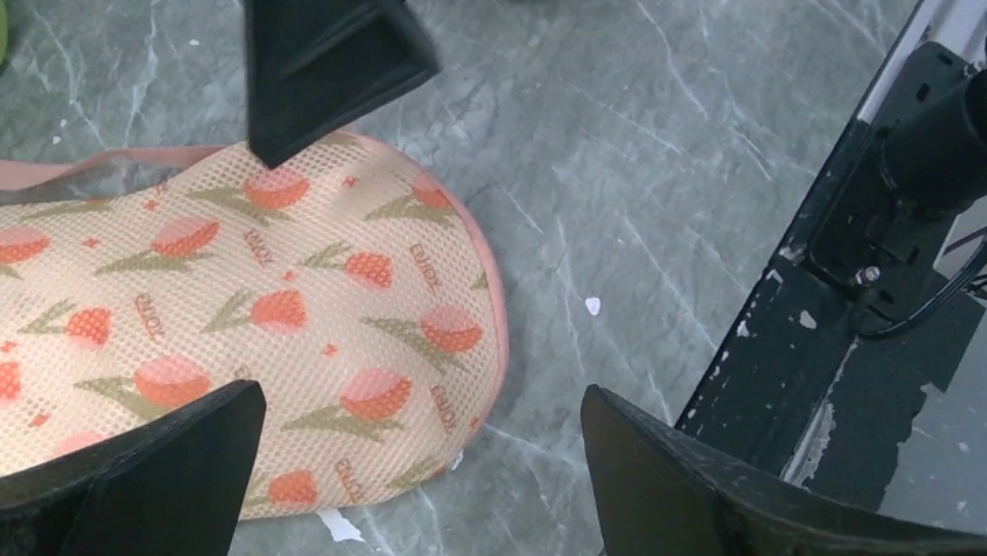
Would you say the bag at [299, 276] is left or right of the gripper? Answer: left
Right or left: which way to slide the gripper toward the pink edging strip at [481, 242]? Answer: right
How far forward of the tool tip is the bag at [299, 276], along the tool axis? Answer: 9.9cm
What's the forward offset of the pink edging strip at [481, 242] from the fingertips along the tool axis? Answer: 12.9cm
